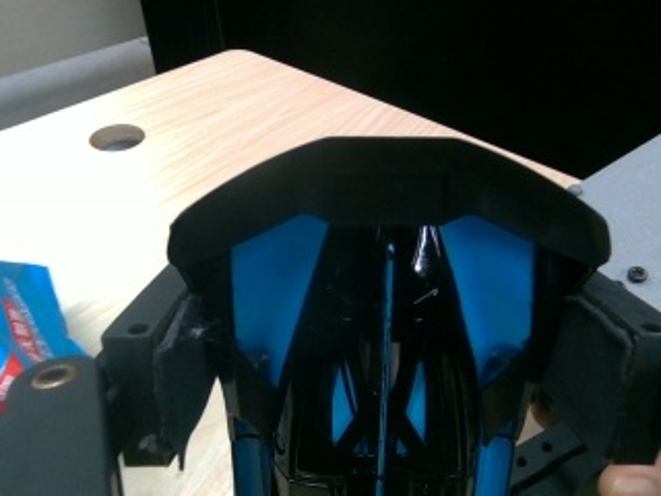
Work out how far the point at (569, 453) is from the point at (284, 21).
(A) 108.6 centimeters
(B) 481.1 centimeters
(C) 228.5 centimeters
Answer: (A) 108.6 centimeters
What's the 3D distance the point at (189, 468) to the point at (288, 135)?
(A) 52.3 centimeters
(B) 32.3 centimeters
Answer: (B) 32.3 centimeters
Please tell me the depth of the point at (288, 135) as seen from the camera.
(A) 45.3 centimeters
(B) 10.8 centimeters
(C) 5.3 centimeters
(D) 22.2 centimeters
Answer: (A) 45.3 centimeters
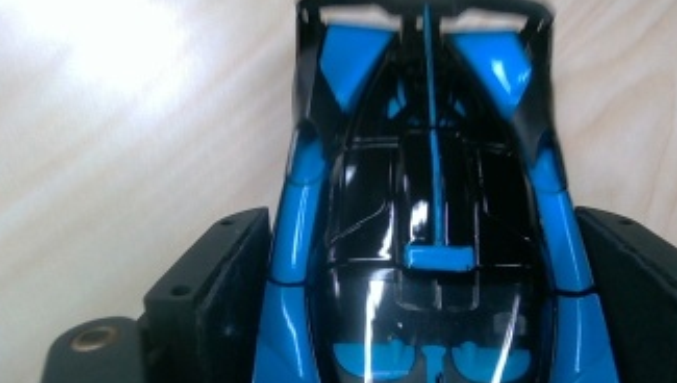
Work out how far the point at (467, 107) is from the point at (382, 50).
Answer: 2.1 centimeters.
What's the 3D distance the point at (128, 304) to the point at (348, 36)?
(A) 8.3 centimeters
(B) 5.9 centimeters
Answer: (A) 8.3 centimeters
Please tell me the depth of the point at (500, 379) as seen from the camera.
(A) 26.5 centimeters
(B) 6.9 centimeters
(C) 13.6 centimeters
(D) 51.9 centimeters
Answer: (B) 6.9 centimeters
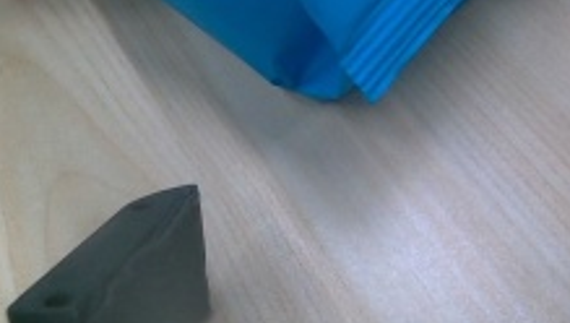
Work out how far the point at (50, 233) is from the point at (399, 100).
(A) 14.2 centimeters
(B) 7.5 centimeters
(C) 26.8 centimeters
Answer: (B) 7.5 centimeters
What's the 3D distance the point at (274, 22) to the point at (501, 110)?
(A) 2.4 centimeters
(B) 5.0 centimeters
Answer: (B) 5.0 centimeters
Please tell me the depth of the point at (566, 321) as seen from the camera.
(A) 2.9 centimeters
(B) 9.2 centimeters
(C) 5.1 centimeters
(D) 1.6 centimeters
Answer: (B) 9.2 centimeters
